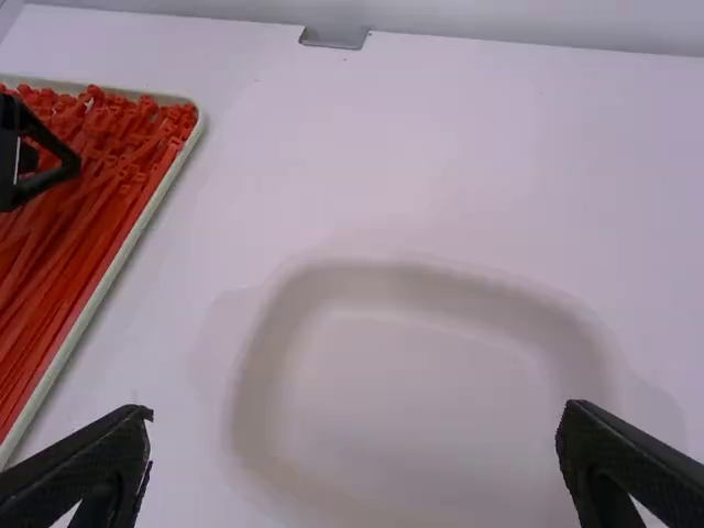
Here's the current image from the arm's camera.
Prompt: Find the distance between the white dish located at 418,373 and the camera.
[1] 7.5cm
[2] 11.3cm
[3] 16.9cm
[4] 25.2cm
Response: [4] 25.2cm

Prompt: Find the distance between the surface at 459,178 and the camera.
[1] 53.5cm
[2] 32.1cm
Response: [2] 32.1cm

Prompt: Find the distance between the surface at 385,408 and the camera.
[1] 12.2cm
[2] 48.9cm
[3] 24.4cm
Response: [3] 24.4cm

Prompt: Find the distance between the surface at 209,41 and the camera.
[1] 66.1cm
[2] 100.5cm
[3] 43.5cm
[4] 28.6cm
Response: [3] 43.5cm

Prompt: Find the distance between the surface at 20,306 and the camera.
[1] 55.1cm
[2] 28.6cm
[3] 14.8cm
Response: [2] 28.6cm

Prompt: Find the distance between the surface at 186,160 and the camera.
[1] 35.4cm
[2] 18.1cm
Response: [1] 35.4cm

